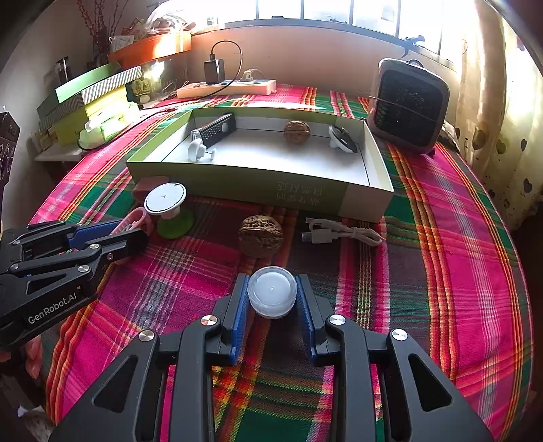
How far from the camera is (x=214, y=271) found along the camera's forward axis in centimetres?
13.6

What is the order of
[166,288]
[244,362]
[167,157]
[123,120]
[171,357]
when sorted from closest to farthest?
[171,357]
[244,362]
[166,288]
[167,157]
[123,120]

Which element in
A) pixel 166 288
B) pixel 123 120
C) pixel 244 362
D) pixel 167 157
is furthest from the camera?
pixel 123 120

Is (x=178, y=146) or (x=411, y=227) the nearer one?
(x=411, y=227)

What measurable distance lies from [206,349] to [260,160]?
0.624ft

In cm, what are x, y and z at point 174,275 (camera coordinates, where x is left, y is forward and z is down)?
(6.7, 13.2, 3.3)

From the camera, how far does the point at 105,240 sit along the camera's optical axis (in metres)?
0.108

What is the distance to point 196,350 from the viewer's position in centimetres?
6.1

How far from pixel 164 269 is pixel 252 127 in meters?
0.217

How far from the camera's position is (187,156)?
225 mm

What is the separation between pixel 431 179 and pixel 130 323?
0.352 metres

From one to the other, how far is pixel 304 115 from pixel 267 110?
49 mm

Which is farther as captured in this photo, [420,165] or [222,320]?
[420,165]

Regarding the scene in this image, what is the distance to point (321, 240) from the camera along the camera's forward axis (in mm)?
145

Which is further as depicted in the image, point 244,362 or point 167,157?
point 167,157

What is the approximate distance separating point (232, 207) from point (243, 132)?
0.142 m

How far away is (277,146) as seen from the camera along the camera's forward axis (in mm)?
234

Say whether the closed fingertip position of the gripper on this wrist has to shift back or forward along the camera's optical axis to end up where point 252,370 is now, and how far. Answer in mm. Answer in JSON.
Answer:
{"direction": "back", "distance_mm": 34}

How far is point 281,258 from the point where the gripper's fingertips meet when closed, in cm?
2.1

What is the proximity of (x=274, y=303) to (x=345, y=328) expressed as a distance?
0.142 ft

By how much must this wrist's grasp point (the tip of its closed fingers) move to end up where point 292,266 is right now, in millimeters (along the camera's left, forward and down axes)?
(-14, 9, -11)

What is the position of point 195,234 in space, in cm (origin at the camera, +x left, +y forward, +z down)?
(5.8, 15.5, 0.5)

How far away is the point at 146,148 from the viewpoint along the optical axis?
0.188 meters

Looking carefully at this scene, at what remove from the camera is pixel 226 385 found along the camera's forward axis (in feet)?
0.291

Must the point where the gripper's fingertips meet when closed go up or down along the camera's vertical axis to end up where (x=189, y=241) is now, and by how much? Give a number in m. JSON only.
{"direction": "up", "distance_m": 0.026}

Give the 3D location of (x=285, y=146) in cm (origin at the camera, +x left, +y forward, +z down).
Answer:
(-1.8, 23.4, -9.6)

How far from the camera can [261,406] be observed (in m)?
0.081
